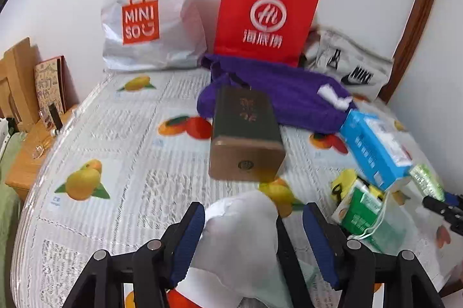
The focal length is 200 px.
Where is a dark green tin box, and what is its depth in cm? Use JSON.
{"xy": [244, 135], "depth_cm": 20.6}
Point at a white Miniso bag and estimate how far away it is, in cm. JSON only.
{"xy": [154, 7], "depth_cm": 25.2}
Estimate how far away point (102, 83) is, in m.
0.317
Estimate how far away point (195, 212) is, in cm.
10.1
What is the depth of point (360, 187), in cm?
22.6
